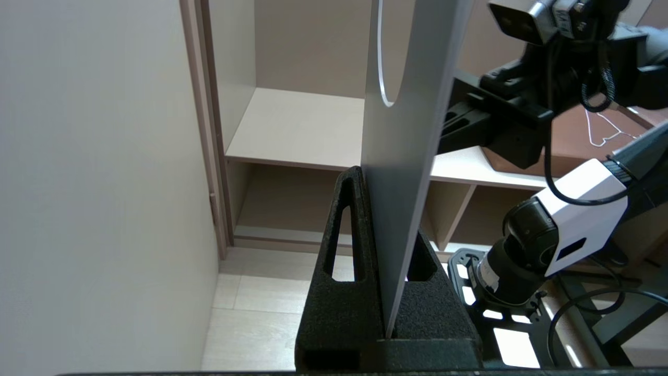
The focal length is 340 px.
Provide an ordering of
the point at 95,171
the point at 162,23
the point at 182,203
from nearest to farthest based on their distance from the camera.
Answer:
the point at 95,171
the point at 162,23
the point at 182,203

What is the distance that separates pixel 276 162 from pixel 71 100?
0.640m

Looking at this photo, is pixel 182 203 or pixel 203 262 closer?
pixel 182 203

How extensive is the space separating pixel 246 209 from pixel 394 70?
74.9 cm

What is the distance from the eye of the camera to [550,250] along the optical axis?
465mm

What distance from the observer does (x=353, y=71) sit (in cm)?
132.4

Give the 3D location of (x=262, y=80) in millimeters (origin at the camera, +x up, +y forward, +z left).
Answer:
(428, 1317, 292)

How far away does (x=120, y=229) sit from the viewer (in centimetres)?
48.7

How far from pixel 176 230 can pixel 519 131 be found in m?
0.666

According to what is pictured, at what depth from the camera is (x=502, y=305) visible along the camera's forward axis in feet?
1.754

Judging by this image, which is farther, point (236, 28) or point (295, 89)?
point (295, 89)

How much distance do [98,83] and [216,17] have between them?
45.9 centimetres

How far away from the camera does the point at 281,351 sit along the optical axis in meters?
0.983

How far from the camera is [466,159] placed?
1.160 meters

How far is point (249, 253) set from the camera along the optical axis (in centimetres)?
120.0

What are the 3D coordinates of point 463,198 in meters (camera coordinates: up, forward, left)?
(-0.025, 1.149, -0.418)

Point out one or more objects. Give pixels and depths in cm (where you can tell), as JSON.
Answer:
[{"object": "tiled floor", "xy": [255, 314], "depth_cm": 105.0}, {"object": "sign", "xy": [407, 131]}]

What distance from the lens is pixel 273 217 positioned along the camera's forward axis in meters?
1.270
